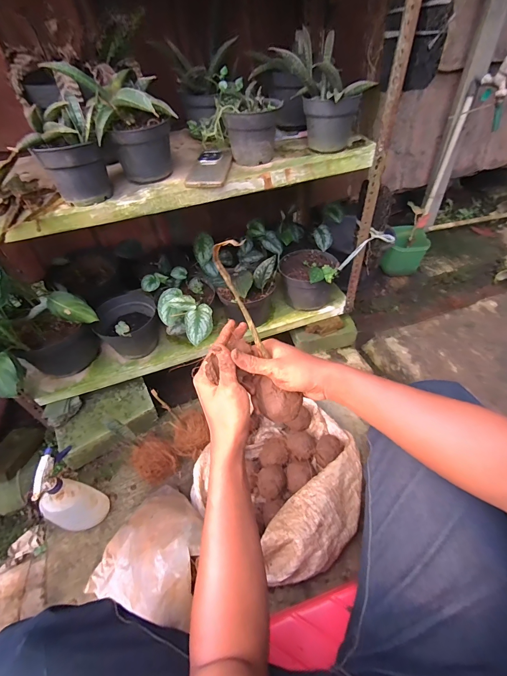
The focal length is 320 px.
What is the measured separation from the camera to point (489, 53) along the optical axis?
98.0cm

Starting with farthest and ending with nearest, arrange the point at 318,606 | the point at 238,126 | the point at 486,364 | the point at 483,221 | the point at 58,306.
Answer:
the point at 483,221
the point at 486,364
the point at 58,306
the point at 238,126
the point at 318,606

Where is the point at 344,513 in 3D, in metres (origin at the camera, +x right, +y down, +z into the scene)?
(0.197, 0.380, 0.683)

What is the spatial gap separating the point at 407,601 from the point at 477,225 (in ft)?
5.773

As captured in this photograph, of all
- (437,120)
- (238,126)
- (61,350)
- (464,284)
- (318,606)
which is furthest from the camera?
(464,284)

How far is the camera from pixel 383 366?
109.8cm

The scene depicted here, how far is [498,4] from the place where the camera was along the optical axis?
0.902 metres

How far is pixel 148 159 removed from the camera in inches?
23.60

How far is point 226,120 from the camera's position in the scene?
617 mm

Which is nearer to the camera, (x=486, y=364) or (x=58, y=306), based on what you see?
(x=58, y=306)

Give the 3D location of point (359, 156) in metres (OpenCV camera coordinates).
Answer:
(0.229, -0.390, 0.680)

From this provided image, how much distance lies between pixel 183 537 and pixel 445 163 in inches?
60.22

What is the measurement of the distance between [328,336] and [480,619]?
0.753 meters

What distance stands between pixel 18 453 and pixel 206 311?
0.687 m

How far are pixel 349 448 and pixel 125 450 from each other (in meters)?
0.596

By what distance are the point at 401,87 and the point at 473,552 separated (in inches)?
30.16

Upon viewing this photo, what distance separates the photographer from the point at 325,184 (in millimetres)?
1283

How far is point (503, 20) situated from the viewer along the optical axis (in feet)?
3.071

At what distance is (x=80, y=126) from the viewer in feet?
1.683

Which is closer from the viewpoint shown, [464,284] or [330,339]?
[330,339]

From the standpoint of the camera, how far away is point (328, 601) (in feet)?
1.700

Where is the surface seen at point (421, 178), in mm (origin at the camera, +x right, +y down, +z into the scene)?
(691, -657, 1297)

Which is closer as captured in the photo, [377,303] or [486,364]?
[486,364]
